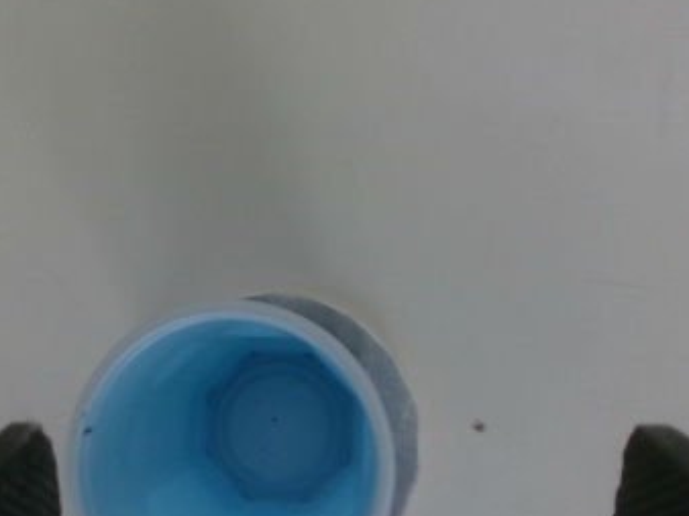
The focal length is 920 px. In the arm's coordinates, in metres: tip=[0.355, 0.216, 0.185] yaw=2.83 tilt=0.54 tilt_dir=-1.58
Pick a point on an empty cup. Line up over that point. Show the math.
Empty cup: pixel (241, 459)
Spot straight below the gripper: (405, 432)
Offset right in the picture ≈ -0.049 m
Offset up in the picture ≈ -0.008 m
Picture right, in the arm's axes = (cos(yaw), sin(yaw)) = (cos(2.83), sin(2.83)) = (-0.952, 0.307)
Picture up, in the arm's axes = (-sin(yaw), cos(yaw)) = (-0.307, -0.952)
Move = offset right × picture right + offset up × picture up = -0.049 × (-0.952, 0.307) + (-0.008) × (-0.307, -0.952) = (0.049, -0.007) m
Target = tip + move = (0.355, 0.216) + (0.049, -0.007) = (0.404, 0.209) m
Length of the move = √(0.049² + (-0.007)²) = 0.049 m
Lined up already (within 0.02 m)? 0.049 ≥ 0.02, so no
